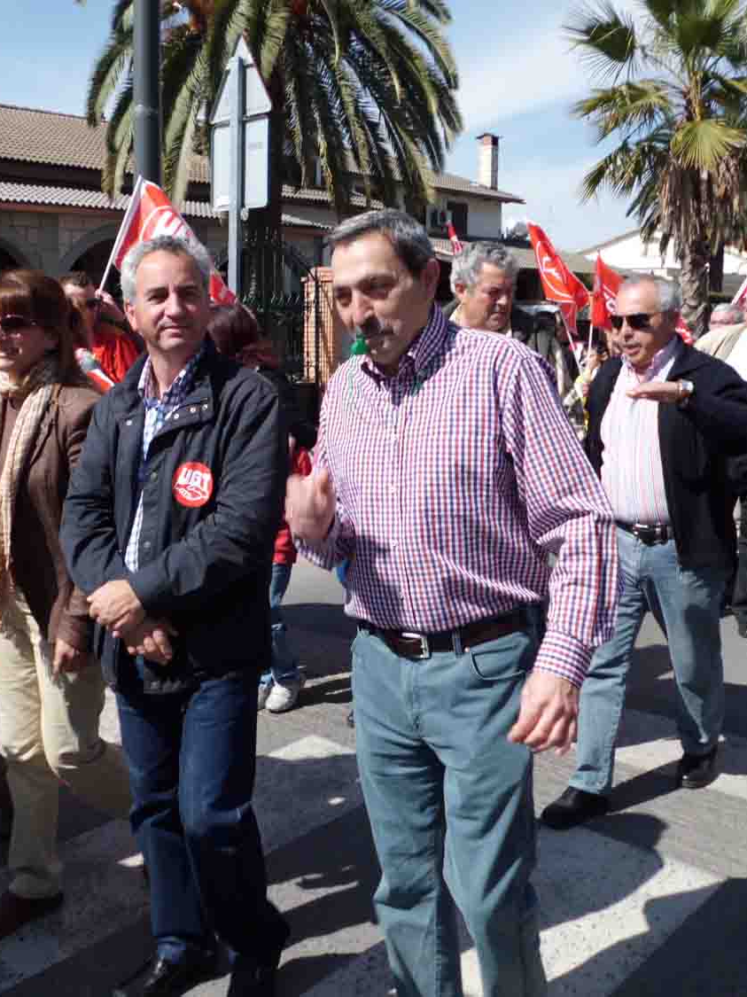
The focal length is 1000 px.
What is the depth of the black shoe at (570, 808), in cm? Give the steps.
Edges: (541, 824), (606, 796)
Real span parallel to the image plane: about 22.4 cm
Span in pixels = sqrt((606 - 541)^2 + (824 - 796)^2) = 71 px
Distance = focal length * real span / span in pixels = 1000 * 22.4 / 71 = 315.5 cm
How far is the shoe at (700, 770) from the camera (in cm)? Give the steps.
Edges: (717, 748), (680, 786)
Real span parallel to the image plane: about 18.6 cm
Span in pixels = sqrt((717 - 680)^2 + (786 - 748)^2) = 53 px
Distance = focal length * real span / span in pixels = 1000 * 18.6 / 53 = 350.9 cm
